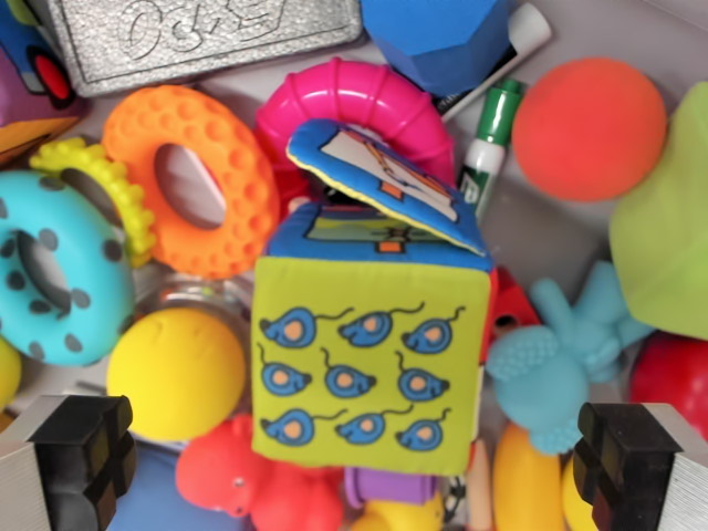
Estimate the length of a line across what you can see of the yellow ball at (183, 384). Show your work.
True size ≈ 6.0 cm
Edges: (143, 319), (212, 429)
Apparent size = sqrt((212 - 143)^2 + (429 - 319)^2) = 130 px
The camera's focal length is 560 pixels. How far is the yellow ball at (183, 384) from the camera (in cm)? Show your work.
Distance from the camera = focal length * true size / apparent size = 560 * 6.0 / 130 = 25.8 cm
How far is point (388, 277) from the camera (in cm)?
17.4
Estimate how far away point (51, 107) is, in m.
0.24
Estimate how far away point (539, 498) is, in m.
0.29
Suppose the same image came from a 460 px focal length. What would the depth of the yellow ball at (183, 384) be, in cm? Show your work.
Distance from the camera = focal length * true size / apparent size = 460 * 6.0 / 130 = 21.2 cm
